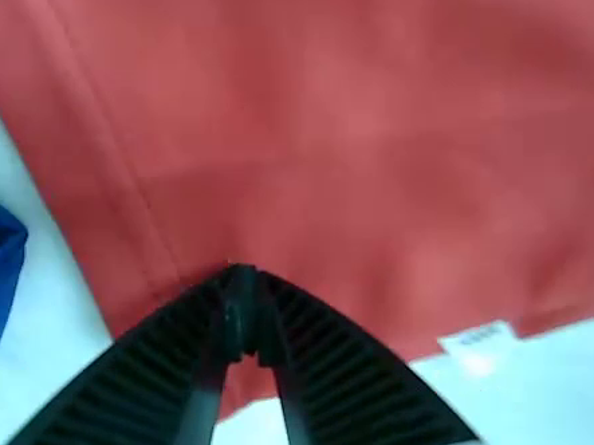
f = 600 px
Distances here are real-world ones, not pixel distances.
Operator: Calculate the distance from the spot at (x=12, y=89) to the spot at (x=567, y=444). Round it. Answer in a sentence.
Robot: The straight-line distance between the spot at (x=12, y=89) and the spot at (x=567, y=444) is 16 centimeters.
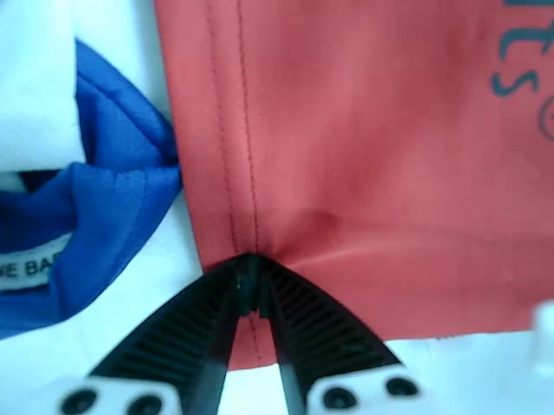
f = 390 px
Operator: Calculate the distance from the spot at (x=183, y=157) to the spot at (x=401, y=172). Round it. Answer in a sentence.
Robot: The straight-line distance between the spot at (x=183, y=157) and the spot at (x=401, y=172) is 6 centimeters.
